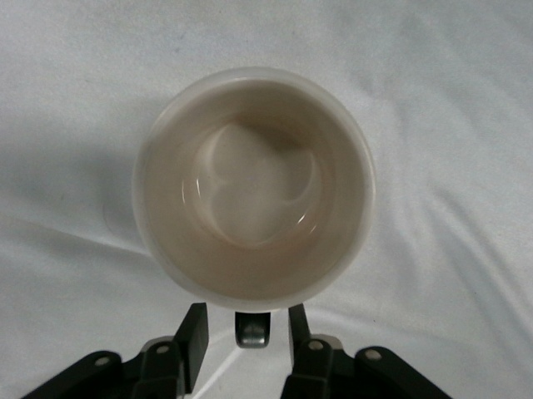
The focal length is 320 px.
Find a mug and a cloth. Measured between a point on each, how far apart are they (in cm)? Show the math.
Mug: pixel (254, 186), depth ≈ 24.7 cm
Cloth: pixel (431, 75), depth ≈ 25.5 cm
Difference in the image plane ≈ 16.7 cm
Depth difference = 25.5 - 24.7 = 0.8 cm
Distance = √(difference in the image plane² + depth difference²) = √(16.7² + 0.8²) = 16.7 cm
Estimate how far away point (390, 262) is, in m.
0.274
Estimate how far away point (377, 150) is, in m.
0.262
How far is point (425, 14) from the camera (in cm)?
25.0
